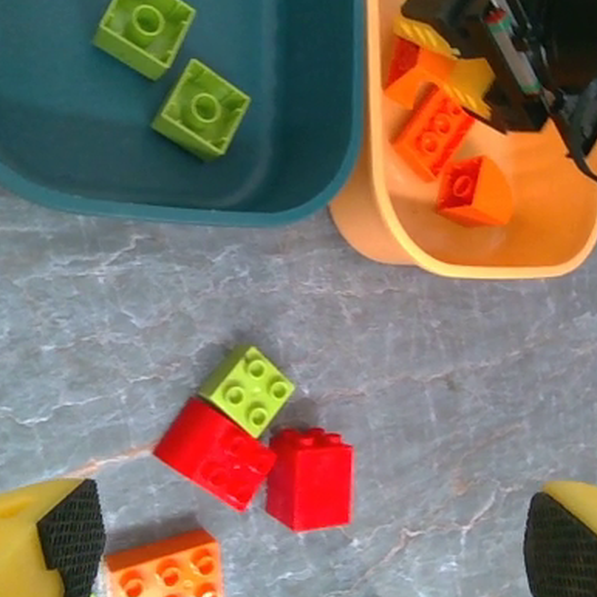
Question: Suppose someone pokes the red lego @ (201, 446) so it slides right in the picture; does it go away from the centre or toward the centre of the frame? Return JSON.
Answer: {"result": "toward the centre"}

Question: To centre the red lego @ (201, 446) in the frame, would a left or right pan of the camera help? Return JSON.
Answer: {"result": "left"}

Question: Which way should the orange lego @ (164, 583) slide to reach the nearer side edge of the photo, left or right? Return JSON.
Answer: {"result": "left"}

